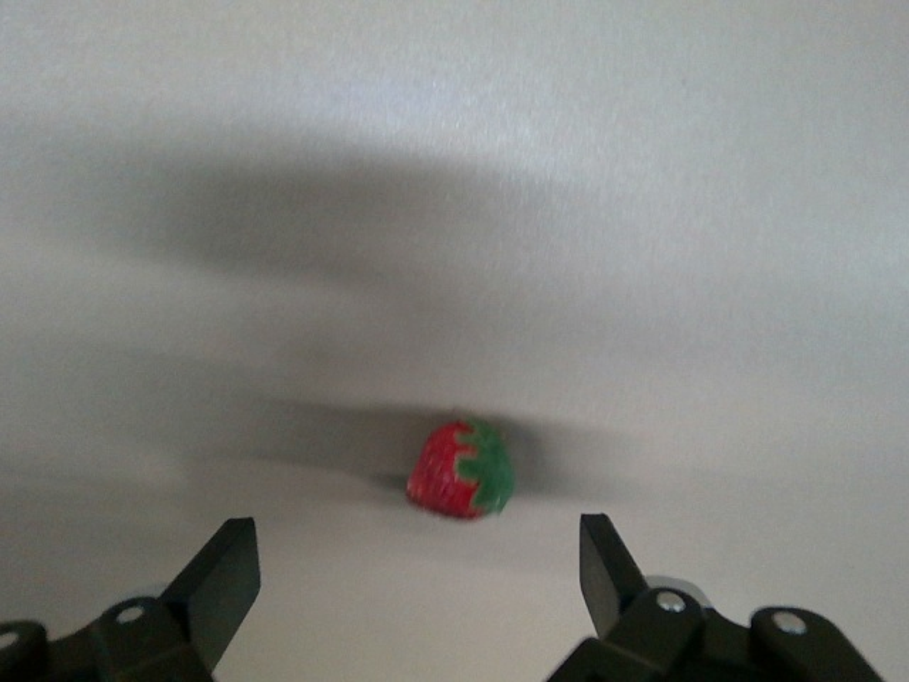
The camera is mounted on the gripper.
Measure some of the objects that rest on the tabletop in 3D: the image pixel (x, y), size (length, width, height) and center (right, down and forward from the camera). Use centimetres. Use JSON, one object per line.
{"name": "red toy strawberry", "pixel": [463, 469], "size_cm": [3.0, 2.5, 1.9], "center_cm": [0.3, 3.7, 16.6]}

